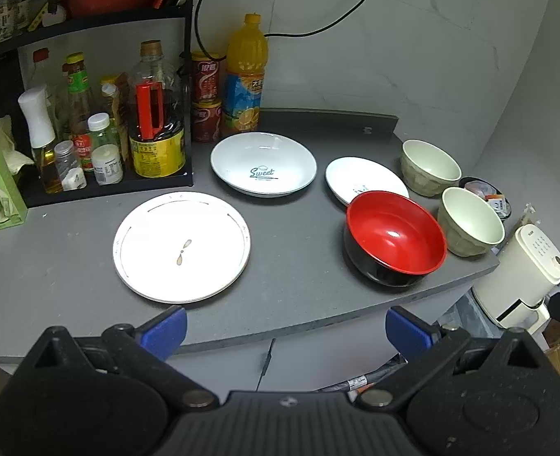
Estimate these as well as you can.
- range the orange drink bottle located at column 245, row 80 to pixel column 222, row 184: 20.3 centimeters
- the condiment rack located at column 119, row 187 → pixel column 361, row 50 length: 60.2 centimeters
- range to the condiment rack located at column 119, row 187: 48.2 centimeters
